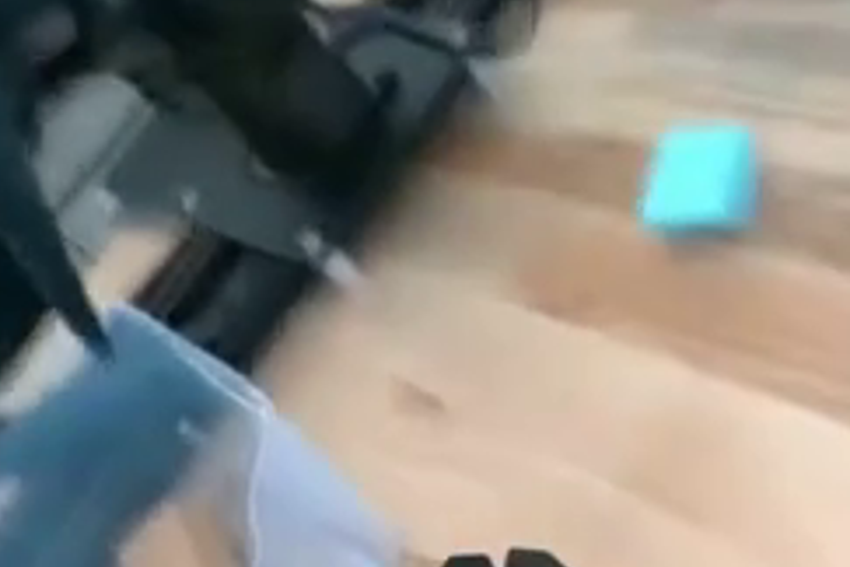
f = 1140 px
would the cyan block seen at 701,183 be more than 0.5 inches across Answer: Yes
